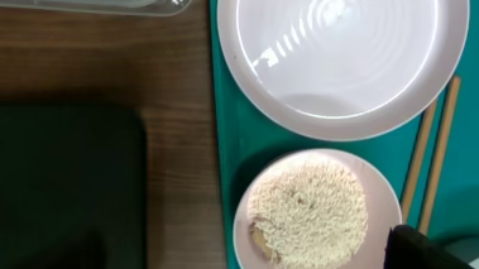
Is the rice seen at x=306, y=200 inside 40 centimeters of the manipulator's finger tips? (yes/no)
Yes

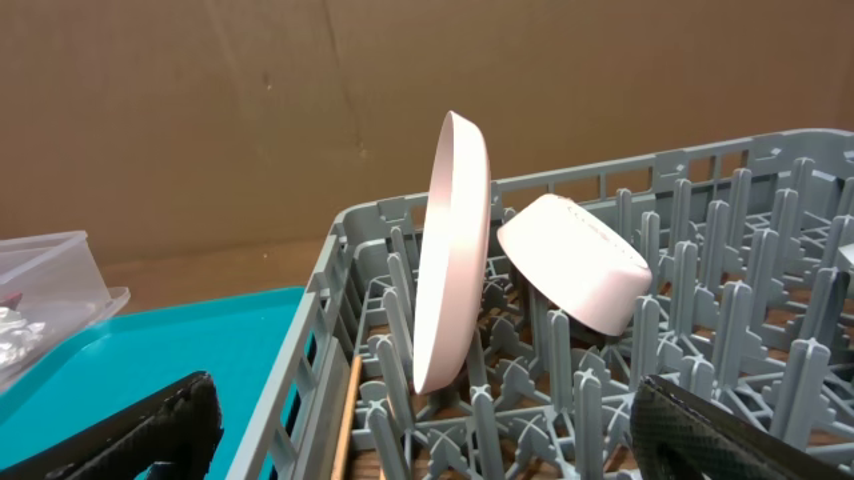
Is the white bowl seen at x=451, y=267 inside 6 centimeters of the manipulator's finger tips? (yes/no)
No

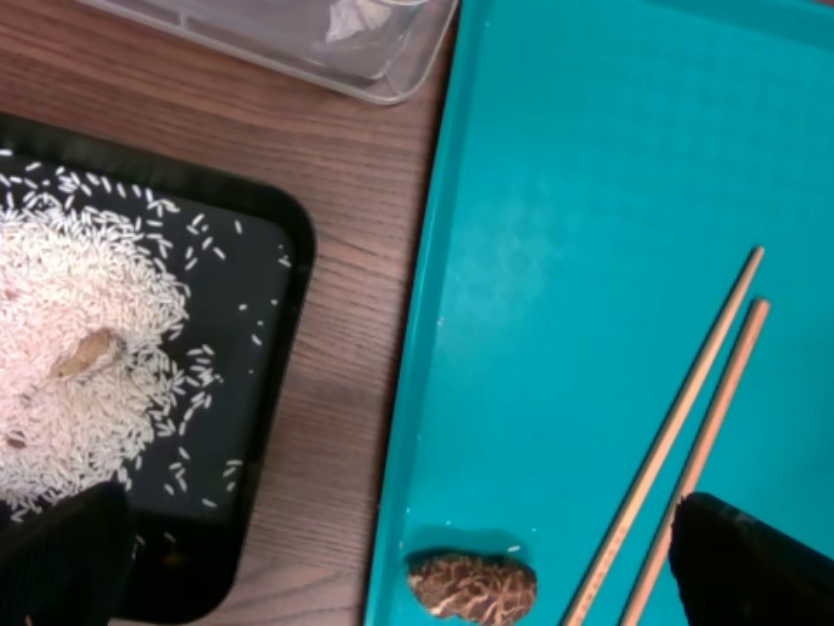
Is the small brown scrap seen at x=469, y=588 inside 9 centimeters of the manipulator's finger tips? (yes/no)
No

